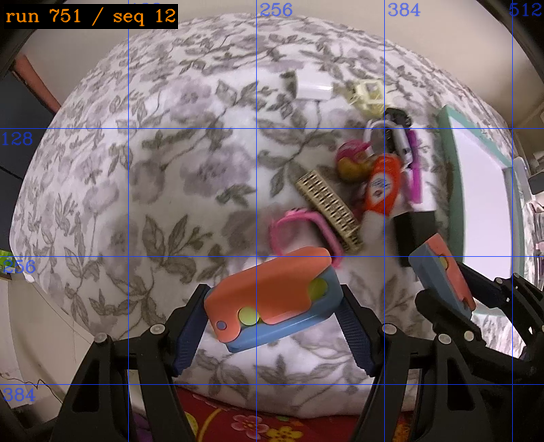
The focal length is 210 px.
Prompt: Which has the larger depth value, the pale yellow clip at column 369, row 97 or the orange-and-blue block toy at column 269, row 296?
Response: the pale yellow clip

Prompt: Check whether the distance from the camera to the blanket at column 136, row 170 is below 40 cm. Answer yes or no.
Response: yes

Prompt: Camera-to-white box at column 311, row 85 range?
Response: around 19 cm

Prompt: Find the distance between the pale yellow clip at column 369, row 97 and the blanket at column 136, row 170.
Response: around 29 cm

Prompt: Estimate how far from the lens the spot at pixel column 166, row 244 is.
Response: around 18 cm

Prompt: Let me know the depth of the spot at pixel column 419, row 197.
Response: around 18 cm

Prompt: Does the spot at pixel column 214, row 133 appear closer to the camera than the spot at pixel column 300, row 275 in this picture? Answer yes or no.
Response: no

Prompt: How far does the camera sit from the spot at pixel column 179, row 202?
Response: around 19 cm

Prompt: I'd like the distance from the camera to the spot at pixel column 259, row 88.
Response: around 22 cm

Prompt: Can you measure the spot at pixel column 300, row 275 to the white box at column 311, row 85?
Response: around 21 cm

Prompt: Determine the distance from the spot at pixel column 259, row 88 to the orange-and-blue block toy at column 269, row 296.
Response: around 25 cm

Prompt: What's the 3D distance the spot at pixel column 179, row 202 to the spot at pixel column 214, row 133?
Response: around 8 cm

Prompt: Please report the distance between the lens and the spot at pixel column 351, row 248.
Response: around 17 cm

